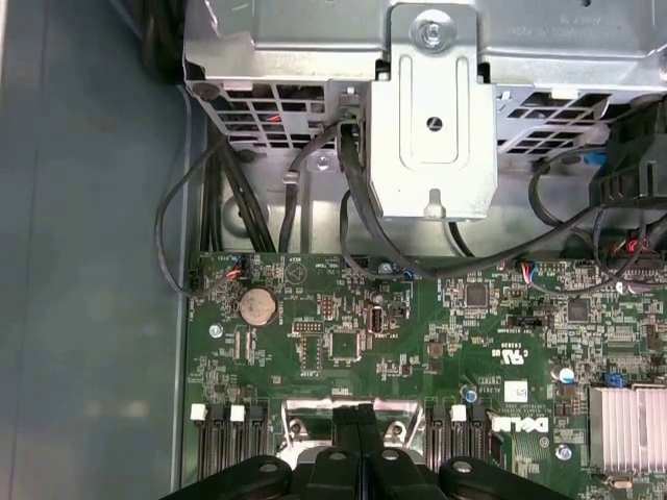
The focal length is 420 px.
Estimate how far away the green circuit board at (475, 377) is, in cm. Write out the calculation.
Actual span ≈ 25.2 cm
Endpoints: (185, 367), (632, 383)
Span in the image = √((632 − 185)² + (383 − 367)²) = 447 px
Distance from the camera = focal length × actual span / span in the image = 420 × 25.2 / 447 = 23.7 cm
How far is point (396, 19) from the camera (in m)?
0.159
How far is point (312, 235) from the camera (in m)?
0.250
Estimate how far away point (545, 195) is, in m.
0.252
